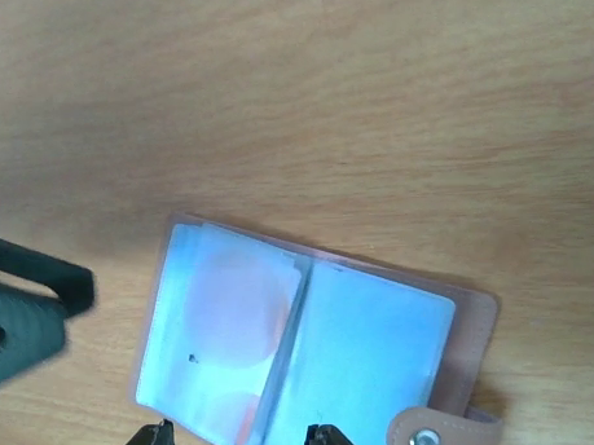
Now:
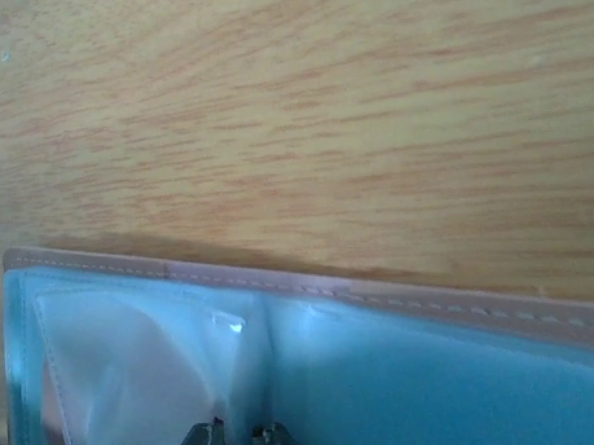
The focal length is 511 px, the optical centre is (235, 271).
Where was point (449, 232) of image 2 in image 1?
[343, 226]
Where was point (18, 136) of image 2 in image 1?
[146, 177]
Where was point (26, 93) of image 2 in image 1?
[154, 157]
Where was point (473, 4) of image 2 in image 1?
[354, 149]
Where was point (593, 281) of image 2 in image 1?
[385, 242]
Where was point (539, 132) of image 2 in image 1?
[371, 193]
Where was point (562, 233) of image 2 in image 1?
[377, 227]
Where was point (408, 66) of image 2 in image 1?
[332, 167]
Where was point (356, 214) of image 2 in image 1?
[311, 219]
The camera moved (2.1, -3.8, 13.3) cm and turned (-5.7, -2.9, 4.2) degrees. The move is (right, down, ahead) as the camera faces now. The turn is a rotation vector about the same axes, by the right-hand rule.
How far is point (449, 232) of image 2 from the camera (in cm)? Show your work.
Same point in image 1: (343, 226)
Lens distortion: small
With the camera's turn undone = (343, 226) rotated by (5.7, 2.9, -4.2) degrees = (367, 164)
Shift in x = 367 - 449 = -82 px
Pixels from centre = 367 - 235 = 132 px
Depth = (focal length × move right - pixels from centre × move ahead) / shift = (511 × 2.1 - 132 × 13.3) / (-82) = (1073.1 - 1755.6) / (-82) = -682.5 / (-82) = 8.3 cm
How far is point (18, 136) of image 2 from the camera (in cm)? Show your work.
Same point in image 1: (146, 177)
Lens distortion: small
With the camera's turn undone = (146, 177) rotated by (5.7, 2.9, -4.2) degrees = (162, 130)
Shift in x = 162 - 18 = 144 px
Pixels from centre = 162 - 235 = -73 px
Depth = (focal length × move right - pixels from centre × move ahead) / shift = (511 × 2.1 - (-73) × 13.3) / 144 = (1073.1 - (-970.9)) / 144 = 2044 / 144 = 14.2 cm
